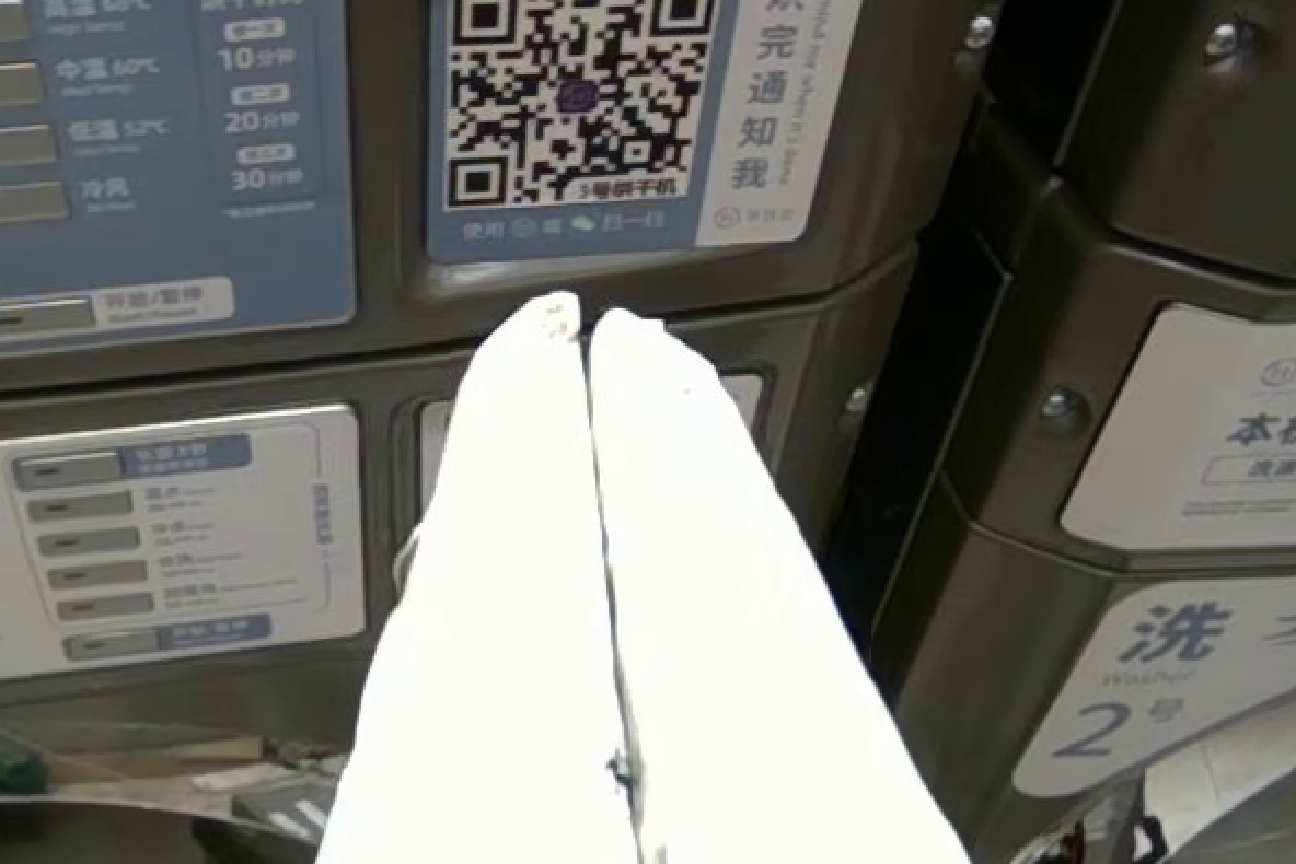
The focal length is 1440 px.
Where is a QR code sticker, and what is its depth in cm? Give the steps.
Pixel: (583, 49)
Endpoints: (448, 94), (706, 88)
Size in the image = sqrt((706 - 448)^2 + (94 - 88)^2) = 258 px
Physical size: about 6.3 cm
Distance = focal length * physical size / size in the image = 1440 * 6.3 / 258 = 35.2 cm
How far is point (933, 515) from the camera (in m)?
0.550
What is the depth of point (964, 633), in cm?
56.6
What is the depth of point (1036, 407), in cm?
48.3
